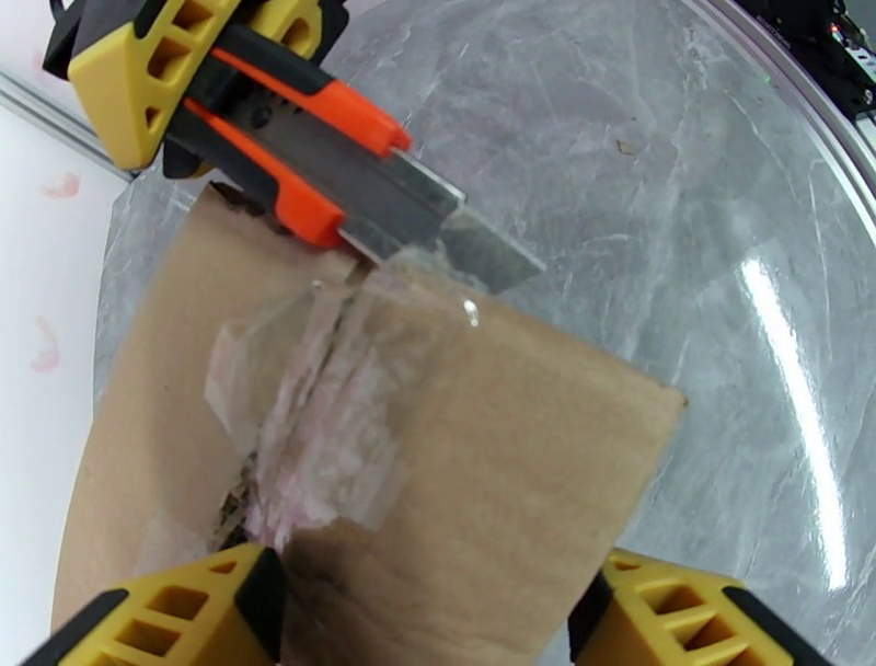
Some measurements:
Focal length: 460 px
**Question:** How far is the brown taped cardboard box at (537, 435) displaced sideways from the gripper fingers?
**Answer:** right 16 millimeters

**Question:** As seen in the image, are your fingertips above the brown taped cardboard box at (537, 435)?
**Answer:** no

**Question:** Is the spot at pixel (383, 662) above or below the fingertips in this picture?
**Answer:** below

